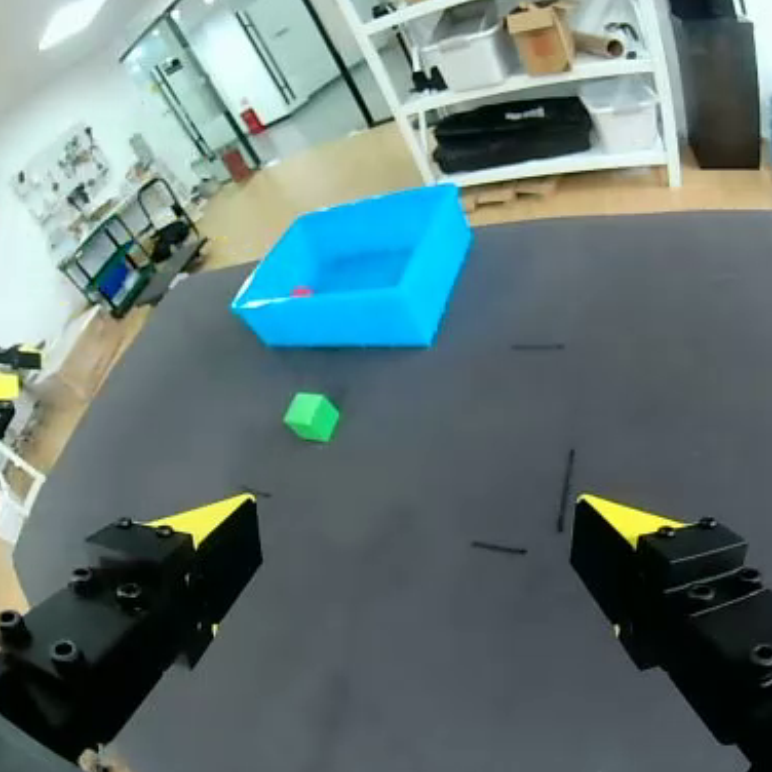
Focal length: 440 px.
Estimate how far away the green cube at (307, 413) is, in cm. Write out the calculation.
Actual size ~ 4.7 cm
Opposite edges: (288, 402), (334, 430)
Size in pixels = sqrt((334 - 288)**2 + (430 - 402)**2) = 54 px
Distance from the camera = focal length * actual size / size in pixels = 440 * 4.7 / 54 = 38.3 cm
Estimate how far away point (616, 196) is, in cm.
162.2
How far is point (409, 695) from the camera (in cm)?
20.3
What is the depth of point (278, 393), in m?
0.432
